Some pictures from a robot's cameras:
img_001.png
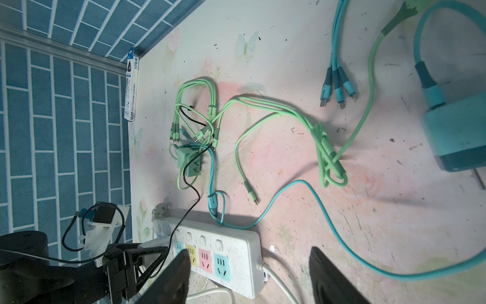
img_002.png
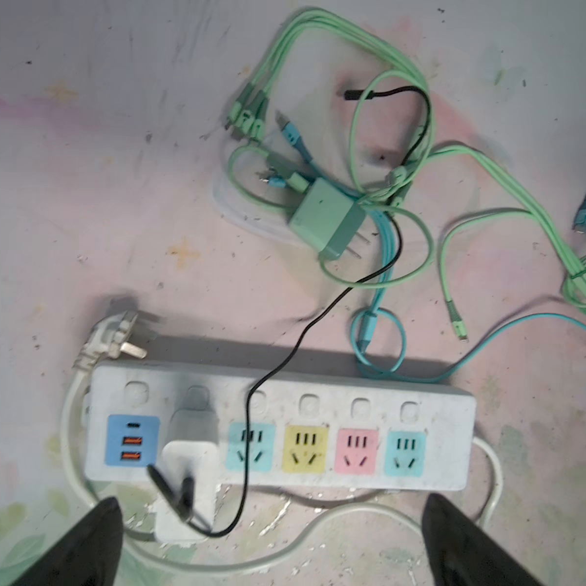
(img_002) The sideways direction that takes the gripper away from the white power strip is left.
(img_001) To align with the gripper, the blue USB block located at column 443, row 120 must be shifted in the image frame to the left.
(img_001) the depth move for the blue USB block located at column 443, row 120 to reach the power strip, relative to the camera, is farther
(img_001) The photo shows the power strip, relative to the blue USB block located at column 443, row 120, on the left.
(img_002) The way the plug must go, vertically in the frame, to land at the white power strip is down.
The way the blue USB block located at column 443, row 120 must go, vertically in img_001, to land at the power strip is down.
